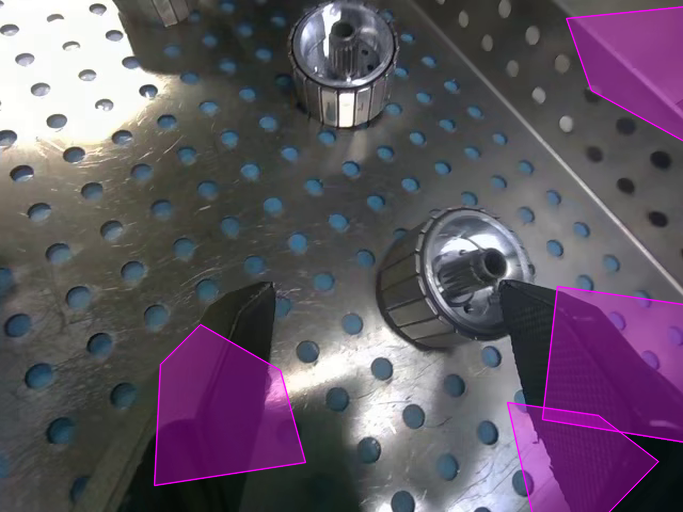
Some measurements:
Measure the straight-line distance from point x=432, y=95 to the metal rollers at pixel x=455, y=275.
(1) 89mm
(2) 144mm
1

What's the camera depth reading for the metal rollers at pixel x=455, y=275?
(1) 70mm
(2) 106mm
2

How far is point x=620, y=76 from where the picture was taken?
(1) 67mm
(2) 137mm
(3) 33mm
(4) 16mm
2

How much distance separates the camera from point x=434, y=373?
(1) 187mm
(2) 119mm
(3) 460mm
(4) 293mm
2

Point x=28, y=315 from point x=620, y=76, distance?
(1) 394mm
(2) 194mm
2

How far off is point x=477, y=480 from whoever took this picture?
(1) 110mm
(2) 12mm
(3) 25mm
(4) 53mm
1

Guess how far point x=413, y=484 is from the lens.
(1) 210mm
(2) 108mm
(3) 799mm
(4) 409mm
2

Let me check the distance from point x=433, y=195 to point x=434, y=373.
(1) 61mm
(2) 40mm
1

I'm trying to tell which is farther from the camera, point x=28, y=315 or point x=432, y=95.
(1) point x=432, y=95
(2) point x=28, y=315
1

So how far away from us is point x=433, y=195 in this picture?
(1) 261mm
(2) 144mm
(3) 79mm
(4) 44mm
2

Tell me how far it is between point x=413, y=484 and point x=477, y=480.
18mm

